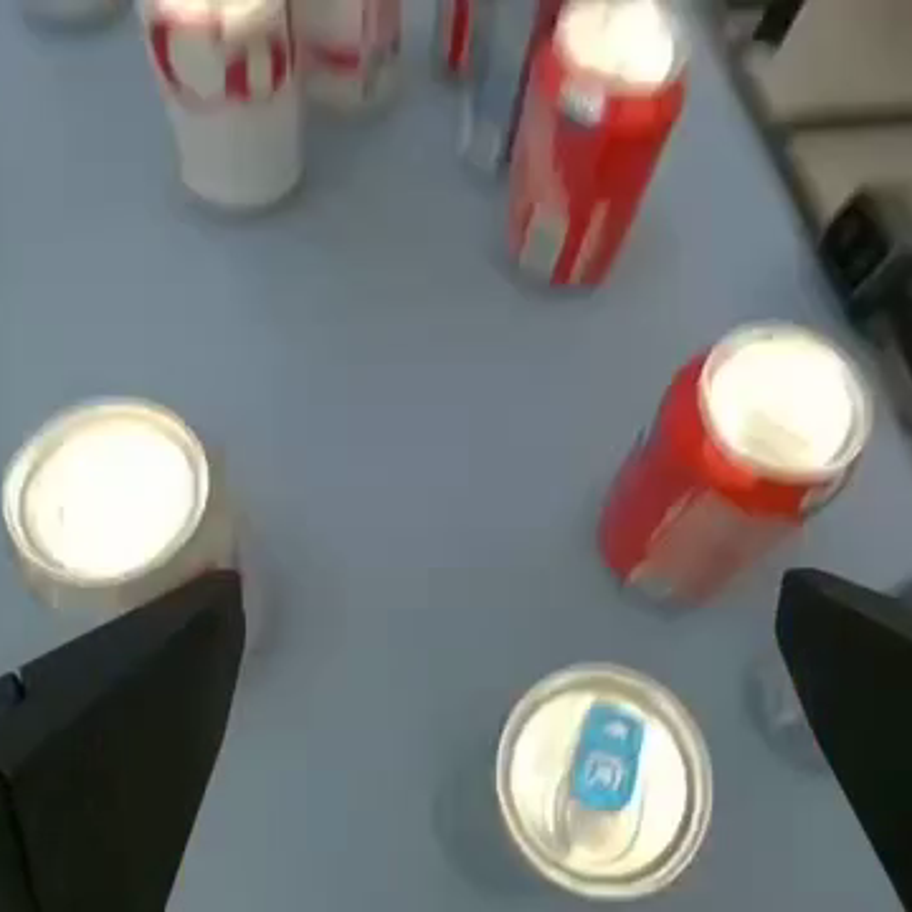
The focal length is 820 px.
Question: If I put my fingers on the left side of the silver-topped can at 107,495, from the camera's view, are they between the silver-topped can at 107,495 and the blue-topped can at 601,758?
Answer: no

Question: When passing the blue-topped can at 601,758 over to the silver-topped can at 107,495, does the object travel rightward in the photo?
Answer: no

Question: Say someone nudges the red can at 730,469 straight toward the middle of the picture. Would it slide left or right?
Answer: left

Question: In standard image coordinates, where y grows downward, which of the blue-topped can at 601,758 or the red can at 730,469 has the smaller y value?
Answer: the red can

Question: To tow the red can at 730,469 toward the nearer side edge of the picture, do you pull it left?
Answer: no

